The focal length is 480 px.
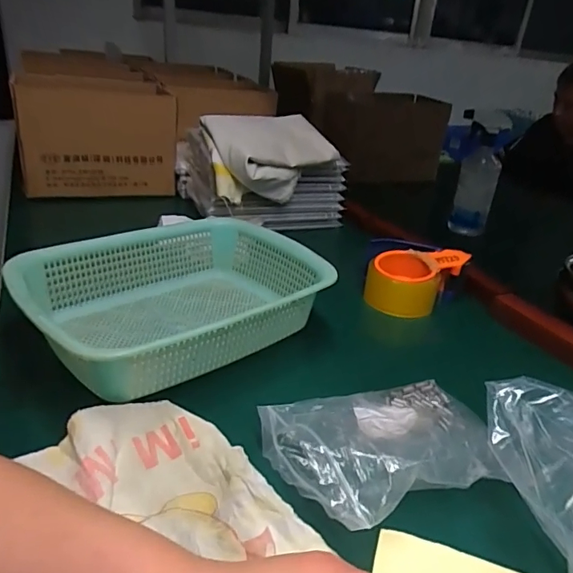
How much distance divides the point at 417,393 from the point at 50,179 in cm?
75.3

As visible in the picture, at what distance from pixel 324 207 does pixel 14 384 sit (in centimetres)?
56.2

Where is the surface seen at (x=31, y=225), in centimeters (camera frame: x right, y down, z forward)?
(-47.9, -11.5, 91.2)

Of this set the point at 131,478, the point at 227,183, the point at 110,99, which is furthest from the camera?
the point at 110,99

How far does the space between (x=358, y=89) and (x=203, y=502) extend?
125.8 cm

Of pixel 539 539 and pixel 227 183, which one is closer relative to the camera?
pixel 539 539

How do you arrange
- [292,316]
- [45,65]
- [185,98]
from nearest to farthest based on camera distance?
[292,316]
[185,98]
[45,65]

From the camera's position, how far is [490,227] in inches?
73.27

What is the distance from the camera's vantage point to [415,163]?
123.0 centimetres

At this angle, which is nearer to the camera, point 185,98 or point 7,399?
point 7,399

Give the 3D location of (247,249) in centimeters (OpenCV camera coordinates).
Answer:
(-5.1, -4.8, 63.1)

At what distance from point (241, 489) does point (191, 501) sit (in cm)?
3.7

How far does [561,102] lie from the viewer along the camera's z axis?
163.7cm

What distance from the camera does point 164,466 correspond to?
372 mm

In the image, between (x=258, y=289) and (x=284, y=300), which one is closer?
(x=284, y=300)

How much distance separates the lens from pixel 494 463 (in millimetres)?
374

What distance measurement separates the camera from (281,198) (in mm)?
806

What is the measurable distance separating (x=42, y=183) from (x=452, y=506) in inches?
32.74

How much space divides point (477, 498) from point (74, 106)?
85.0 cm

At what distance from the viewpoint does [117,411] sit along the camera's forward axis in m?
0.395

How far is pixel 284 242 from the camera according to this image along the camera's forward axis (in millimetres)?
599

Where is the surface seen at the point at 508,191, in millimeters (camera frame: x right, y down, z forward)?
(866, -369, 1865)

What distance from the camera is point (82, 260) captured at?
533 mm
